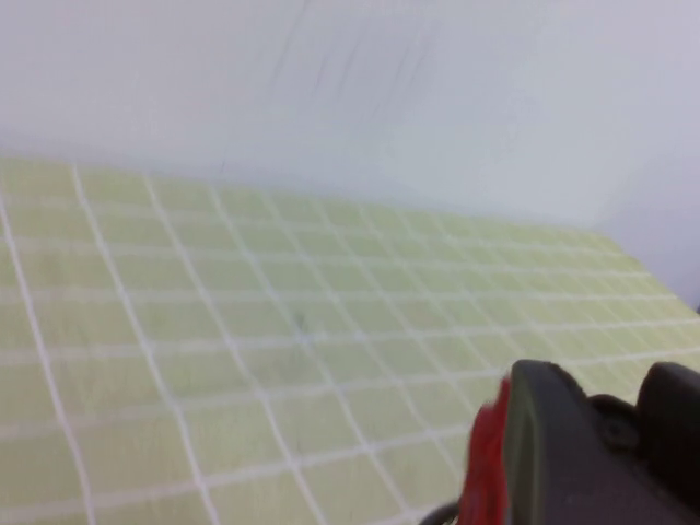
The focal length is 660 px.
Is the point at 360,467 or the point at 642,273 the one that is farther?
the point at 642,273

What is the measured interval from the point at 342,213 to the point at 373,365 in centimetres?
18.2

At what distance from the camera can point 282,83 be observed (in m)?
0.476

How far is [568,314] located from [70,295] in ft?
1.357

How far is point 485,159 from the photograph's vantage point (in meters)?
0.635

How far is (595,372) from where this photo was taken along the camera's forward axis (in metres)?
0.516

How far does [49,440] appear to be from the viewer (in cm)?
26.9

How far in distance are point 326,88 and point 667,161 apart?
0.502 meters

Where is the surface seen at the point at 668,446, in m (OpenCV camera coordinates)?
(0.051, 0.028, 0.105)

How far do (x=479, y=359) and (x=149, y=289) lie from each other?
0.226m

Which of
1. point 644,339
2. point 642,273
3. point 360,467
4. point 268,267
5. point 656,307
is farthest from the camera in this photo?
point 642,273

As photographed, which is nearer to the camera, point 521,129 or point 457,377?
point 457,377

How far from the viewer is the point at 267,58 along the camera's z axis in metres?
0.458

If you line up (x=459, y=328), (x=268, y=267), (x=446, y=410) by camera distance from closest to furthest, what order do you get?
(x=446, y=410)
(x=268, y=267)
(x=459, y=328)

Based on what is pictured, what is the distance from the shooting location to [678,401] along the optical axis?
0.334 ft

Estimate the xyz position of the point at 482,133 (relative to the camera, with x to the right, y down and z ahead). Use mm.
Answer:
(128, -126, 611)

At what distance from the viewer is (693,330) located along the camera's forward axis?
2.240 feet

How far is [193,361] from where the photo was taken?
33.8cm

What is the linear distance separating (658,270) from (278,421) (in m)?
0.825

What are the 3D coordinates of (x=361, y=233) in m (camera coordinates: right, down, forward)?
(0.015, -0.031, 0.533)

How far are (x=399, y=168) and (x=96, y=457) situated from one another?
386 millimetres

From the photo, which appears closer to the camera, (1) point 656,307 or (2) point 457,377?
(2) point 457,377

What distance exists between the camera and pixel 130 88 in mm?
425
